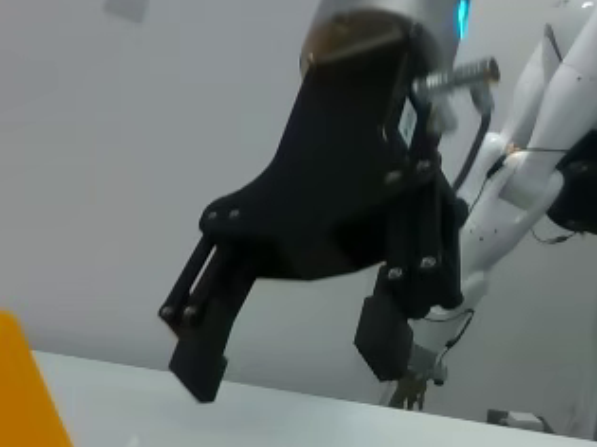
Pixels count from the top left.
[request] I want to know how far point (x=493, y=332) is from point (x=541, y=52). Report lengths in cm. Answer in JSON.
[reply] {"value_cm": 63.0}
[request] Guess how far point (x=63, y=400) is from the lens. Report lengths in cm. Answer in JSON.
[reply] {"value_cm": 75.8}
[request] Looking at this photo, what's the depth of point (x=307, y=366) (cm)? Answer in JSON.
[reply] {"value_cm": 88.4}
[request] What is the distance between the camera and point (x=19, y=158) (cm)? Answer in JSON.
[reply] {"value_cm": 86.8}
